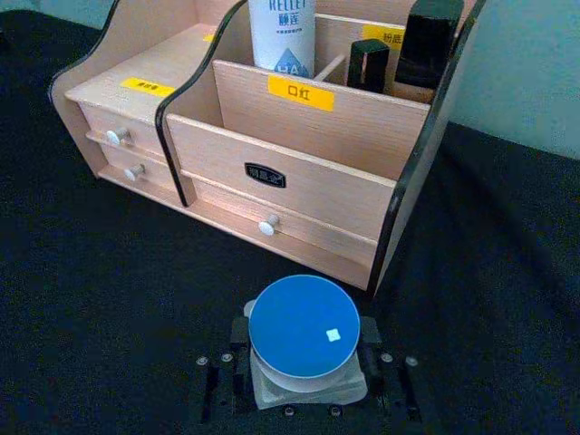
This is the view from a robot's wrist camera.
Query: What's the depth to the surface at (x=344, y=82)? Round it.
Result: 0.28 m.
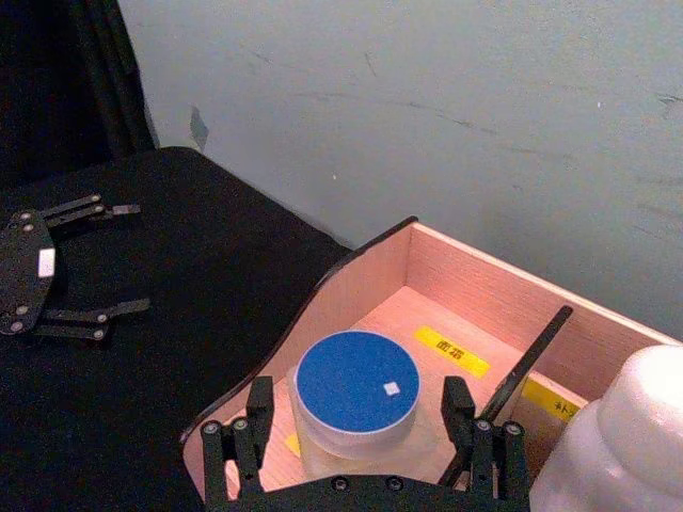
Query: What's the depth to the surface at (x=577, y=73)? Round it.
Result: 0.24 m.
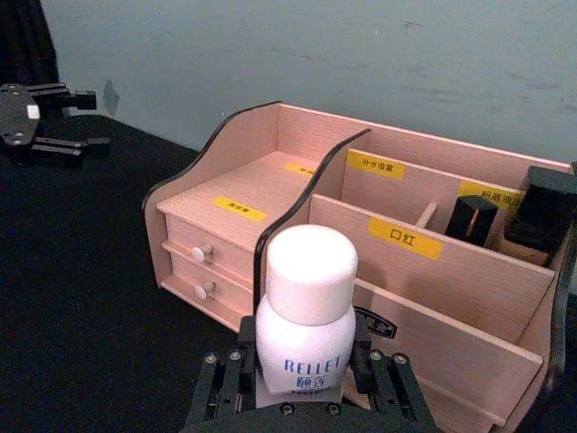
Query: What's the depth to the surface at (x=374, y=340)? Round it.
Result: 0.21 m.
